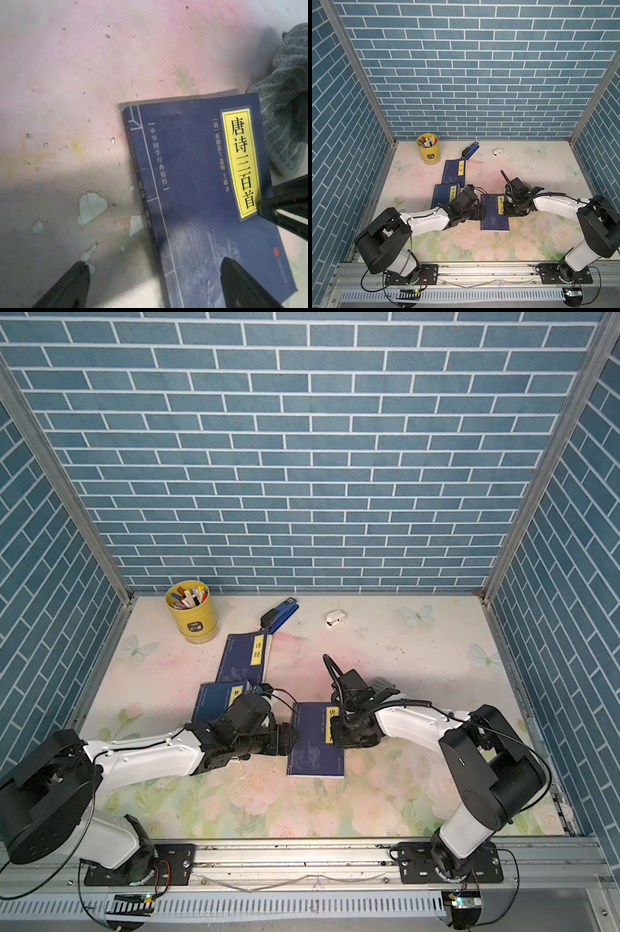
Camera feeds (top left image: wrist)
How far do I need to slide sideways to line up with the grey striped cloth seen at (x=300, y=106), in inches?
About 6.2 inches to the right, I think.

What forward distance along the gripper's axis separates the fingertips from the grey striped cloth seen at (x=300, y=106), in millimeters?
About 131 millimeters, forward only.

